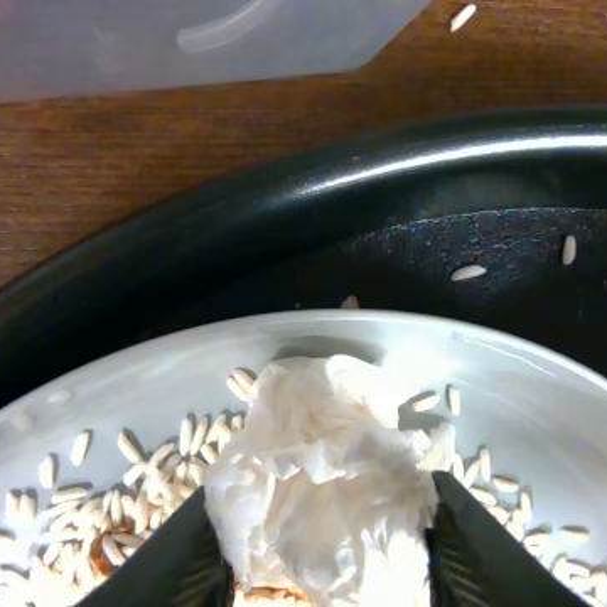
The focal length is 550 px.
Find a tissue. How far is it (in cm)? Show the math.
Pixel: (307, 420)
Opposite edges: (215, 460), (437, 499)
Size in the image = √((437 - 215)² + (499 - 460)²) = 225 px
Real size ≈ 3.5 cm
Depth = focal length · real size / size in the image = 550 · 3.5 / 225 = 8.6 cm
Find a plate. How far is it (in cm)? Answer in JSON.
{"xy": [587, 447], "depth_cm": 10.9}
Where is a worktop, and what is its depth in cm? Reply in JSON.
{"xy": [48, 186], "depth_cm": 10.2}
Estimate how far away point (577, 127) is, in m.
0.097
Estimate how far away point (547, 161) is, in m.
0.100
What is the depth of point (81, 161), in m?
0.103
